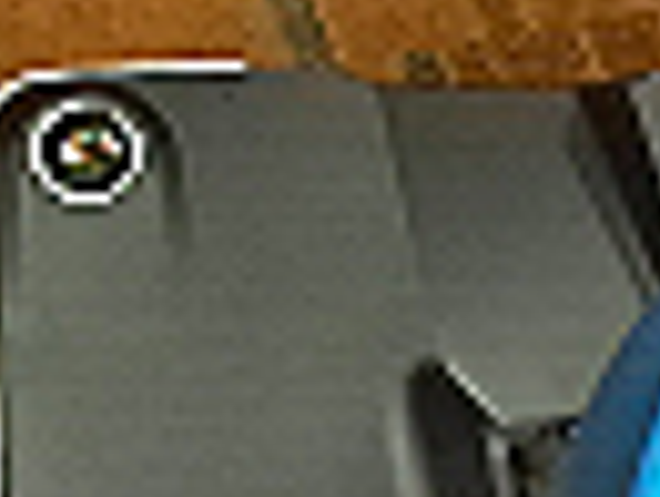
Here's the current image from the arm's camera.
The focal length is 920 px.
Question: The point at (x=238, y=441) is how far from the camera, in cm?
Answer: 48.0 centimetres

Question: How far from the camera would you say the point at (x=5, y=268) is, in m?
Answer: 0.490 metres

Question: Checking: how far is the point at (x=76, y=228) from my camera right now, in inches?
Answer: 19.7 inches

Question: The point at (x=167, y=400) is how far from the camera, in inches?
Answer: 19.0 inches

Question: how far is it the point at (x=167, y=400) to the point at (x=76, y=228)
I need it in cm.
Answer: 10.4 centimetres

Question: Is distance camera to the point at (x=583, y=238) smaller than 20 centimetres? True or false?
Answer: False

